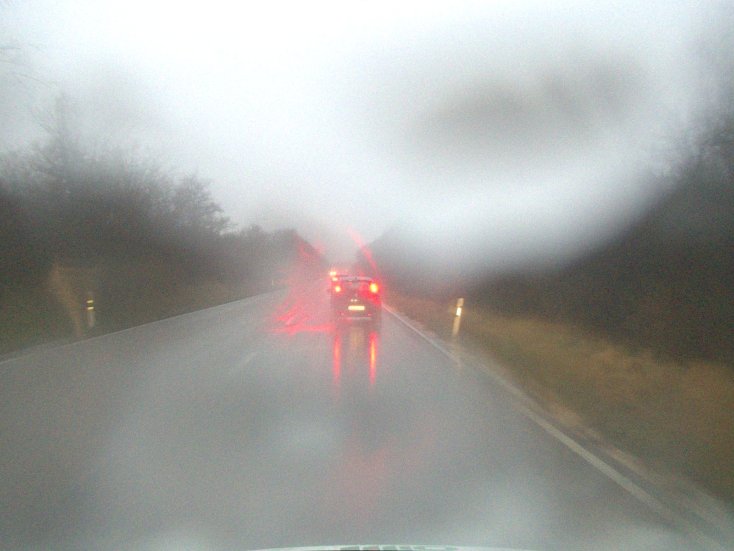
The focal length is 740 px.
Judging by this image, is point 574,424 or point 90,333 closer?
point 574,424

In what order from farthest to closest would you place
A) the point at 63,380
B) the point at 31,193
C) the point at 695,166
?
the point at 31,193, the point at 695,166, the point at 63,380

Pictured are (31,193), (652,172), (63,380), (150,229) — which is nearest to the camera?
(63,380)

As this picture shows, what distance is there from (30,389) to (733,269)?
1289 centimetres

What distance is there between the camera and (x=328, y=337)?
22950 mm

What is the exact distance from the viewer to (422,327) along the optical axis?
1898 cm

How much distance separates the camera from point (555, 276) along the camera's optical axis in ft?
82.4

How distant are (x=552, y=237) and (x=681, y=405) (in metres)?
18.9

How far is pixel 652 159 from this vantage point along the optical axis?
18.4 m

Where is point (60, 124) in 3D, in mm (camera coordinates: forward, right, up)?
(32583, -13562, 6364)

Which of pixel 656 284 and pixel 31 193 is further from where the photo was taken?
pixel 31 193

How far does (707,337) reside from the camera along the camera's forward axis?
46.2 ft

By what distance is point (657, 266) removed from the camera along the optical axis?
1838 centimetres

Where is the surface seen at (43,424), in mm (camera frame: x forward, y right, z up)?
(7310, -3197, -1399)

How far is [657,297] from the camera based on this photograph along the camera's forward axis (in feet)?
54.5

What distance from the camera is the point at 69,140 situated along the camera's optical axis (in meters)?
29.5

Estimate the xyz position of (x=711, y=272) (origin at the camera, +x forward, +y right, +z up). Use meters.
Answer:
(14.41, 6.68, 0.06)

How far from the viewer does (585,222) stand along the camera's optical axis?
73.0ft

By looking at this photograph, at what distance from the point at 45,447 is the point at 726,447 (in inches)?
232

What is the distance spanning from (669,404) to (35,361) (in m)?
10.5

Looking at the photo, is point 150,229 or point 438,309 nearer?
point 438,309

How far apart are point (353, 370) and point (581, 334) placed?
694 cm

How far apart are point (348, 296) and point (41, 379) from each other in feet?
43.8
